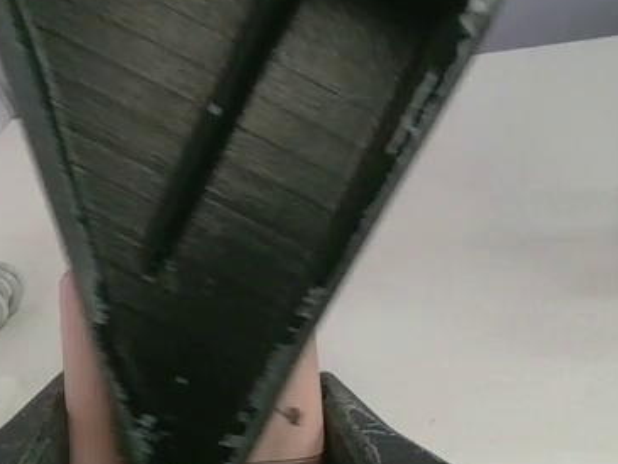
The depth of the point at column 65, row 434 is 109 mm.
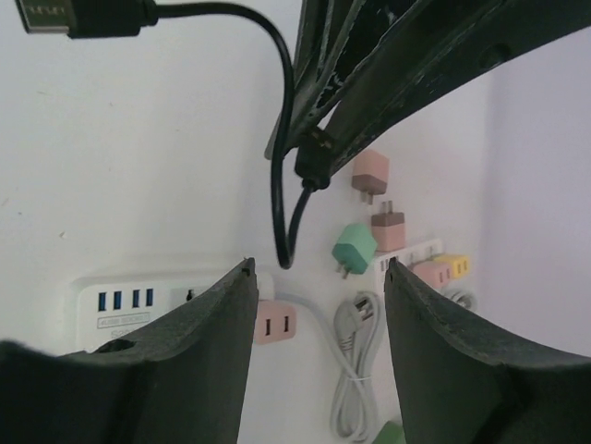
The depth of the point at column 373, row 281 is 467 mm.
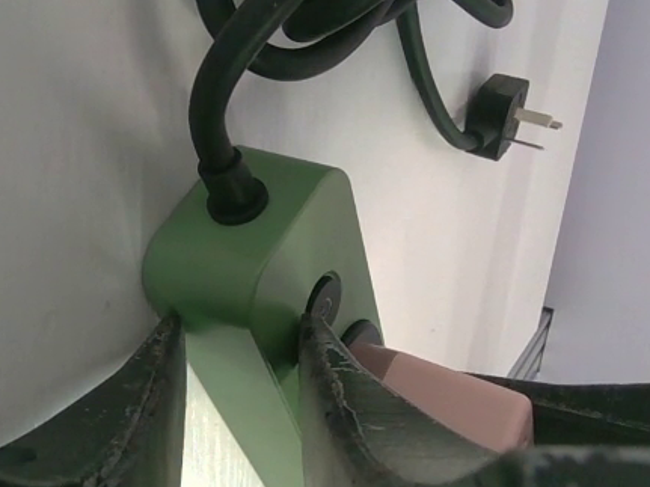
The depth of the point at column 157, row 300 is 139 mm.
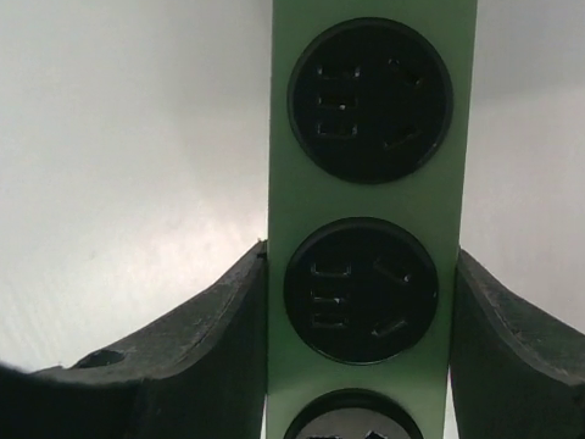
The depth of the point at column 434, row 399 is 127 mm.
